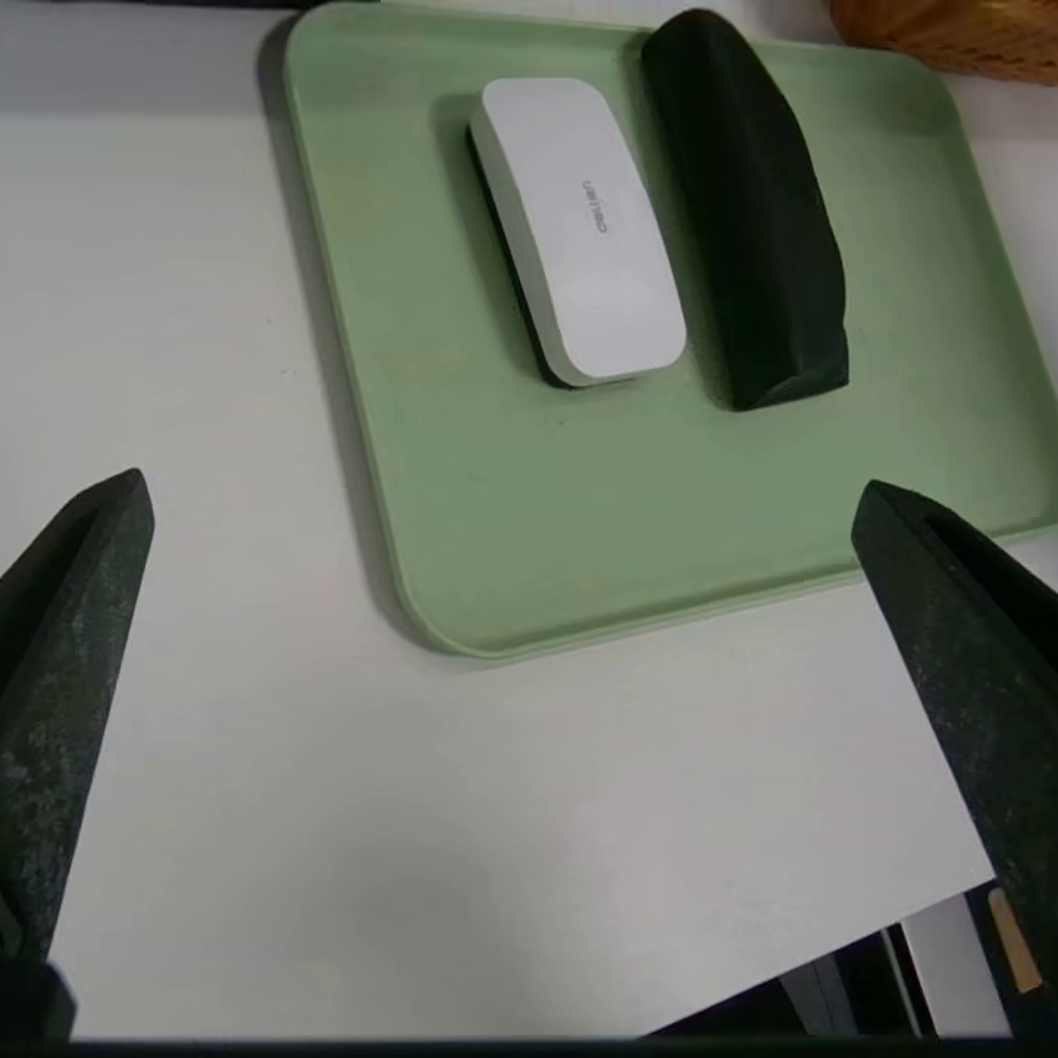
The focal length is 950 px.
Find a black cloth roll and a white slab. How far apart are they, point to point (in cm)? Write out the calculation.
Black cloth roll: at (750, 207), depth ~ 40.1 cm
White slab: at (581, 228), depth ~ 36.6 cm
Gap in the image plane ~ 8.0 cm
Depth gap = 40.1 - 36.6 = 3.5 cm
Distance = sqrt(gap in the image plane**2 + depth gap**2) = sqrt(8.0**2 + 3.5**2) = 8.7 cm
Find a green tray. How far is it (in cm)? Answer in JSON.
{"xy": [663, 515], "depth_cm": 38.9}
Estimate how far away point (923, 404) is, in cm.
46.4
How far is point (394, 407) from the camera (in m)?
0.354
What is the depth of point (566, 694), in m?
0.356
